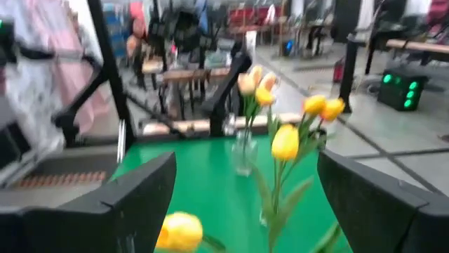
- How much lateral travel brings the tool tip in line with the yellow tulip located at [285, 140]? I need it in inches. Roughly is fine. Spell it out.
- Right three inches
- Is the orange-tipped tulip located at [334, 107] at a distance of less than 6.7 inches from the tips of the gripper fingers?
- No
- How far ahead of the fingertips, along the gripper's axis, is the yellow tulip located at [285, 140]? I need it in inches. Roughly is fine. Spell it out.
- Seven inches
